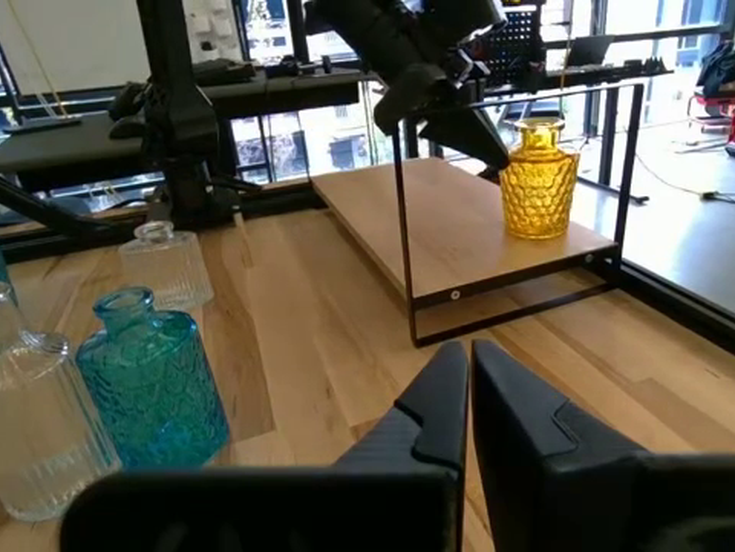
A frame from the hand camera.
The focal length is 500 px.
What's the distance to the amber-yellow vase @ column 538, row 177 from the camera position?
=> Roughly 43.1 centimeters
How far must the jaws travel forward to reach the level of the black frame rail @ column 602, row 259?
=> Roughly 34.6 centimeters
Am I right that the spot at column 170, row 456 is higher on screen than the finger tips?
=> No
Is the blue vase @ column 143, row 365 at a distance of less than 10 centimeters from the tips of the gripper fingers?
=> No
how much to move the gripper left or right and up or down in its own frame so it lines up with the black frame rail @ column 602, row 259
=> 15.9 centimeters right and 9.3 centimeters down
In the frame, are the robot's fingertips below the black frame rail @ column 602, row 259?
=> Yes
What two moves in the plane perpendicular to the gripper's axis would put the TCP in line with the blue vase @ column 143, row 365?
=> 15.9 centimeters left and 8.1 centimeters down
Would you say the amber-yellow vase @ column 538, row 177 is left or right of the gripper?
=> Right
